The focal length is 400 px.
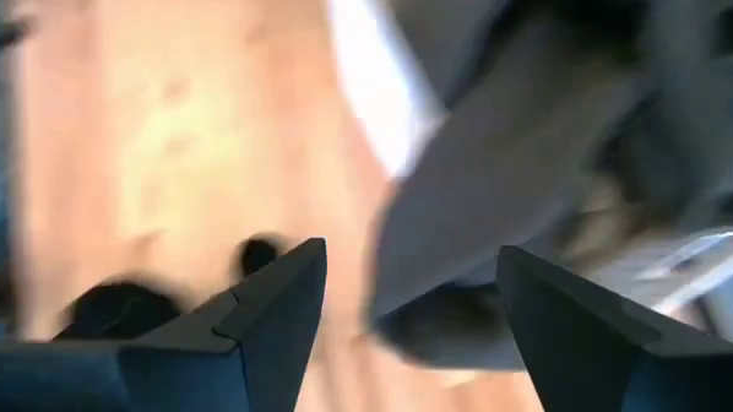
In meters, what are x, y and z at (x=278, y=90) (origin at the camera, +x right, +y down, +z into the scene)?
(-0.111, -0.148, 0.505)

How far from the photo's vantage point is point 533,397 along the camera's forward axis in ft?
1.430

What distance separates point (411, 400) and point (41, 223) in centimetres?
45.3

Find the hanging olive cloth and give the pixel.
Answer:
(499, 201)

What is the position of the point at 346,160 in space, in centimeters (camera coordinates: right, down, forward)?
(-2.4, -5.7, 48.9)

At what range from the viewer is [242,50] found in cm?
51.6

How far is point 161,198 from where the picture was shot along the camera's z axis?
0.462m

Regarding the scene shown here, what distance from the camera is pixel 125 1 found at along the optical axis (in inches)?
20.51

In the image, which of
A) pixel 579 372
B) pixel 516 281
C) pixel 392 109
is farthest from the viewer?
pixel 392 109

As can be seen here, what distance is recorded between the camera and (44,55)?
0.495 m

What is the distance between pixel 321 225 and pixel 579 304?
1.333 ft

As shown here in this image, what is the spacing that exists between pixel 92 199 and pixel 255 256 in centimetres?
19.9

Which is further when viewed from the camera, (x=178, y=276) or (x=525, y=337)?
(x=178, y=276)

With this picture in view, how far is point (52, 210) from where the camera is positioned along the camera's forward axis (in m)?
0.450

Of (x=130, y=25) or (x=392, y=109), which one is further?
(x=130, y=25)

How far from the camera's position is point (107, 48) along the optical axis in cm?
50.3

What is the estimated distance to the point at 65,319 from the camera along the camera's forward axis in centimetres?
42.1

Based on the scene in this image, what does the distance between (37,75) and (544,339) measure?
2.061 feet
